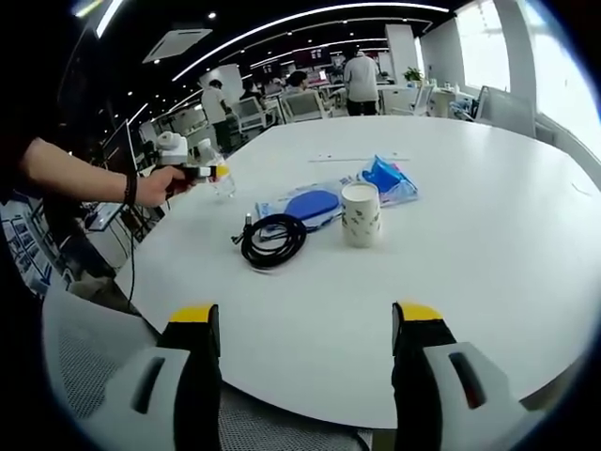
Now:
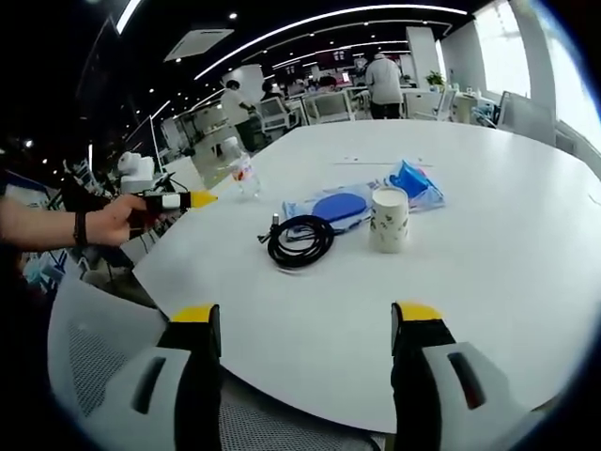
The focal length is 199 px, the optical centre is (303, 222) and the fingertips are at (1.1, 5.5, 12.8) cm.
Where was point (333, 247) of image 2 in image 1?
[306, 245]
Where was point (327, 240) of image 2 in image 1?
[299, 237]
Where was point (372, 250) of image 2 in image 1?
[345, 246]
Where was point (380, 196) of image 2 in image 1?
[350, 192]
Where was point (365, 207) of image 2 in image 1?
[338, 203]
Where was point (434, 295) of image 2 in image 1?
[413, 290]
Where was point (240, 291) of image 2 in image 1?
[218, 293]
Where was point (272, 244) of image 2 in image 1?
[246, 245]
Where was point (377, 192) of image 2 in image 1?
[348, 187]
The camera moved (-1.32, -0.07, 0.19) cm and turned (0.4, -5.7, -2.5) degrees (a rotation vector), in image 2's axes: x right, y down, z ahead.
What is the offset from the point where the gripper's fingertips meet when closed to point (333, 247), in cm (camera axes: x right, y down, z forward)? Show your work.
Match in image 1: (306, 245)
Lens distortion: small
Corrected for the turn = (306, 245) rotated by (-0.4, 5.7, 2.5) degrees = (325, 247)
Disparity in x = 325 - 333 = -8 px, too small to triangulate
Depth ~ 31.7 cm
Right of the camera = (x - centre x) * depth / focal length = (333 - 303) * 31.7 / 199 = 4.8 cm
Down from the camera = (y - centre y) * depth / focal length = (247 - 222) * 31.7 / 199 = 4.0 cm
Offset = (right, down, depth) - fingertips = (4.8, 4.0, 31.7) - (1.1, 5.5, 12.8) = (3.7, -1.5, 18.9) cm
Between the fingers? no
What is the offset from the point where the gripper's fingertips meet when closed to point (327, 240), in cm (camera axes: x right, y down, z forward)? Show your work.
Match in image 1: (299, 237)
Lens distortion: small
Corrected for the turn = (299, 237) rotated by (-0.4, 5.7, 2.5) degrees = (318, 239)
Disparity in x = 318 - 327 = -9 px, too small to triangulate
Depth ~ 31.7 cm
Right of the camera = (x - centre x) * depth / focal length = (327 - 303) * 31.7 / 199 = 3.8 cm
Down from the camera = (y - centre y) * depth / focal length = (240 - 222) * 31.7 / 199 = 2.9 cm
Offset = (right, down, depth) - fingertips = (3.8, 2.9, 31.7) - (1.1, 5.5, 12.8) = (2.7, -2.6, 18.9) cm
Between the fingers? no
